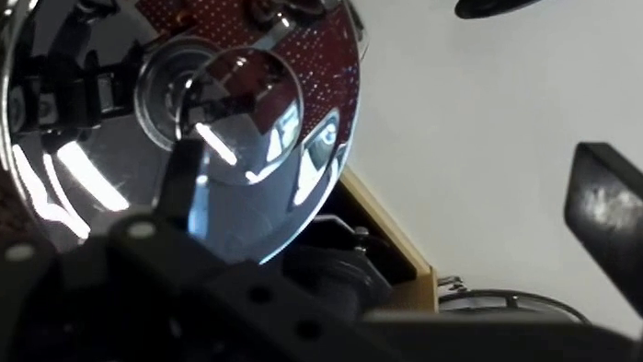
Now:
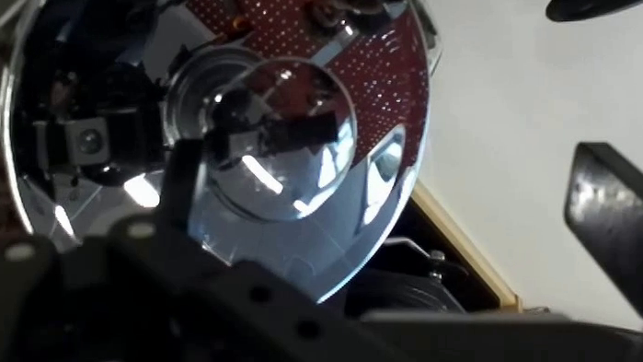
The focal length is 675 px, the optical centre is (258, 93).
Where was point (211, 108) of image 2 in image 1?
[179, 93]
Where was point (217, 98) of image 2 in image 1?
[187, 84]
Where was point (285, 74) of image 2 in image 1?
[240, 61]
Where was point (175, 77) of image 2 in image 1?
[144, 66]
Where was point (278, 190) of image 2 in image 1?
[232, 160]
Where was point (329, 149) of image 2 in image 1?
[277, 128]
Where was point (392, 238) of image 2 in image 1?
[321, 215]
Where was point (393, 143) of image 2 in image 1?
[326, 127]
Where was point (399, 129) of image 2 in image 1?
[333, 114]
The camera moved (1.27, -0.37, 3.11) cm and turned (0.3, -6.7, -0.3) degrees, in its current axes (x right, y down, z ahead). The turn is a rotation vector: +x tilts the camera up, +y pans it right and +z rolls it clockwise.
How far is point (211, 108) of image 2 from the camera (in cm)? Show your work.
In image 1: (179, 93)
Lens distortion: small
With the camera's turn undone = (179, 93) rotated by (-0.3, 6.7, 0.3) degrees = (258, 96)
Disparity in x = 258 − 211 = 47 px
Pixels from centre = 258 − 258 = 0 px
Depth = (focal length × move right − pixels from centre × move ahead) / disparity = (675 × 1.27 − 0 × 3.11) / 47 = (857.25 − 0) / 47 = 857.25 / 47 = 18.2 cm
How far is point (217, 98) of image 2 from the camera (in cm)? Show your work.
In image 1: (187, 84)
Lens distortion: small
With the camera's turn undone = (187, 84) rotated by (-0.3, 6.7, 0.3) degrees = (266, 87)
Disparity in x = 266 − 217 = 49 px
Pixels from centre = 266 − 258 = 8 px
Depth = (focal length × move right − pixels from centre × move ahead) / disparity = (675 × 1.27 − 8 × 3.11) / 49 = (857.25 − 24.88) / 49 = 832.37 / 49 = 17.0 cm
